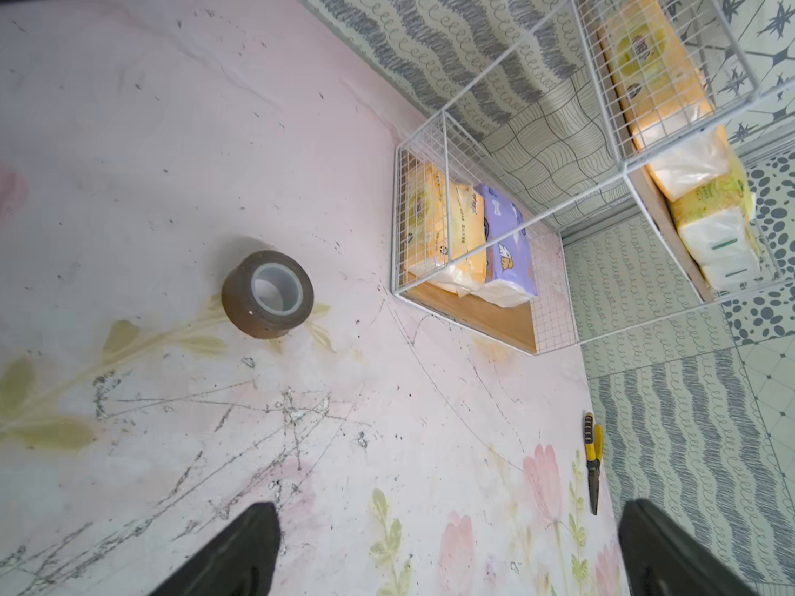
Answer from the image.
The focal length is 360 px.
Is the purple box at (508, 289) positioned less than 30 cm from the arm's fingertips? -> no
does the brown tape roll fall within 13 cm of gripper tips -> no
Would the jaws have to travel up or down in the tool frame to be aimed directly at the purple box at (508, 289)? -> down
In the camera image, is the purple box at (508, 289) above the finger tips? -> yes
